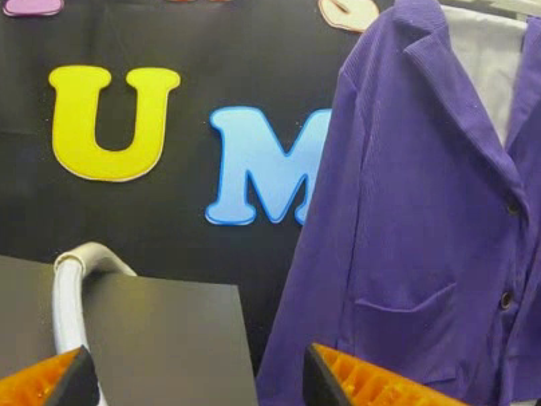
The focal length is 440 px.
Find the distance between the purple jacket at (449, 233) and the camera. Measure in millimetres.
458

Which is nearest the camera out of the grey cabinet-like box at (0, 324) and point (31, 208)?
grey cabinet-like box at (0, 324)

